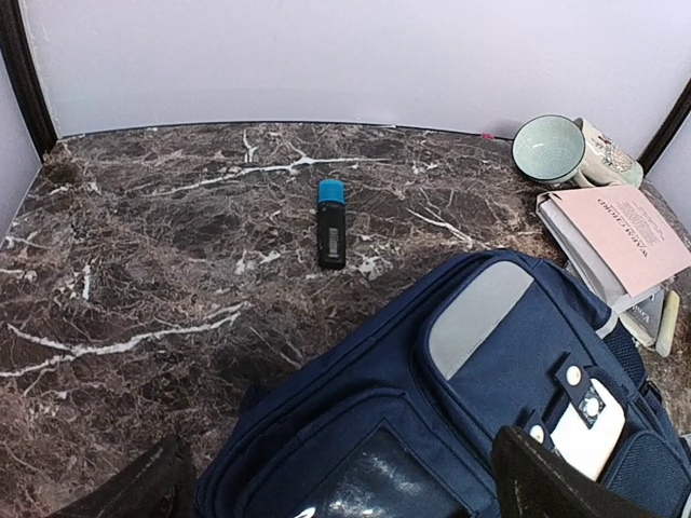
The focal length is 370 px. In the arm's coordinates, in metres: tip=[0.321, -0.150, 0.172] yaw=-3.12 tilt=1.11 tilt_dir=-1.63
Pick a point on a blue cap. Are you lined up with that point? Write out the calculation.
Blue cap: at (332, 191)
Spot straight below the gripper: (315, 483)
Gap right in the image ≈ 0.015 m
Gap up in the image ≈ 0.277 m
Image right, in the arm's axes = (cos(yaw), sin(yaw)) = (cos(-3.12), sin(-3.12)) = (-1.000, -0.022)
Image up, in the arm's axes = (-sin(yaw), cos(yaw)) = (0.022, -1.000)
Move = gap right × image right + gap up × image up = 0.015 × (-1.000, -0.022) + 0.277 × (0.022, -1.000) = (-0.009, -0.277) m
Target = tip + move = (0.321, -0.150) + (-0.009, -0.277) = (0.312, -0.427) m
Distance to move = √((-0.009)² + (-0.277)²) = 0.277 m
Lined up (within 0.02 m)? 0.277 ≥ 0.02, so no
